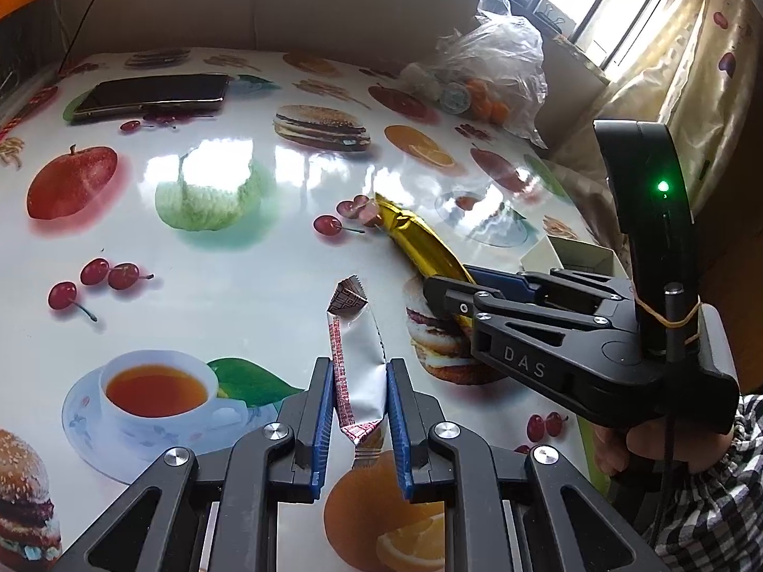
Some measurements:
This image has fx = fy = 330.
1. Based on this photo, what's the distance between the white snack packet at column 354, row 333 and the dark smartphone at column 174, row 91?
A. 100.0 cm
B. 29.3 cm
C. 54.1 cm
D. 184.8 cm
B.
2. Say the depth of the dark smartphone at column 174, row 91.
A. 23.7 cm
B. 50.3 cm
A.
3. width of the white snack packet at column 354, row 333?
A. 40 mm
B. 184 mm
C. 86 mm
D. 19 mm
D.
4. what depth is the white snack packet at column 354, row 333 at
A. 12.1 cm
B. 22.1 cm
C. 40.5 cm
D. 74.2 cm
A.
